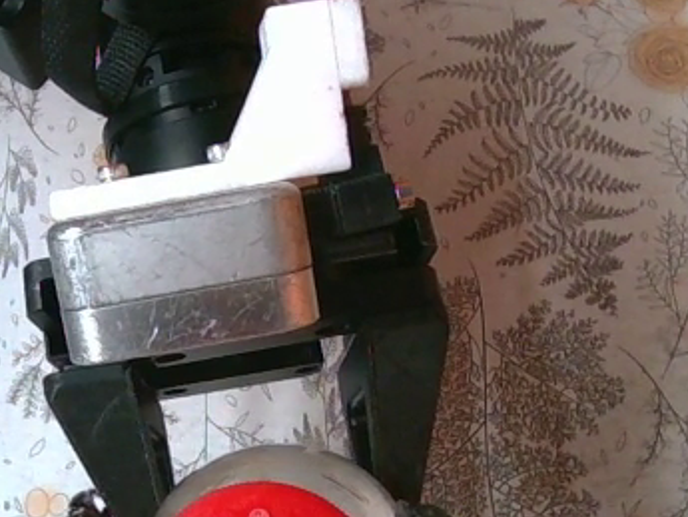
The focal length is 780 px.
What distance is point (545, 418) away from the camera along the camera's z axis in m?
0.340

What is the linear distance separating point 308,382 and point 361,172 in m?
0.209

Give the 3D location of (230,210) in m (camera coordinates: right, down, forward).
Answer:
(-0.018, -0.007, 0.120)

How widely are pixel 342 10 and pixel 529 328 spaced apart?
0.822 feet

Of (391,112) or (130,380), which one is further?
(391,112)

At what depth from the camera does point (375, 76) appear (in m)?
0.401

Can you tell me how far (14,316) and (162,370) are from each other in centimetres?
19.3

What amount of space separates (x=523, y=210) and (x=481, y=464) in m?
0.119

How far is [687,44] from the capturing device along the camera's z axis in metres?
0.409

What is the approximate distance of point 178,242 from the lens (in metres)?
0.119

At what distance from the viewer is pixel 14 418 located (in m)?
0.334

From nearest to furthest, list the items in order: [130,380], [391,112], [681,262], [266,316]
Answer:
[266,316] < [130,380] < [681,262] < [391,112]

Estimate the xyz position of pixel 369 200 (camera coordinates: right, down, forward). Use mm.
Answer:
(4, -11, 151)

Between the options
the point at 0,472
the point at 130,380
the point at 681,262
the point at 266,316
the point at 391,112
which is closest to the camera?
the point at 266,316

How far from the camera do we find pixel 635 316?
1.173 feet

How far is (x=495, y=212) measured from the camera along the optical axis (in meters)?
0.375

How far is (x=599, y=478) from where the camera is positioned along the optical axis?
0.332m

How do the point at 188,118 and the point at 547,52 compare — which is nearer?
the point at 188,118

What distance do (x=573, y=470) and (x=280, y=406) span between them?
4.88 inches

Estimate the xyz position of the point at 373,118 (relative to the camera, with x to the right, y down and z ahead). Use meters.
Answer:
(0.014, -0.069, 0.392)

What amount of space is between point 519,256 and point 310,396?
4.51 inches

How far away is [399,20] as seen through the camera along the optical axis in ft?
1.356
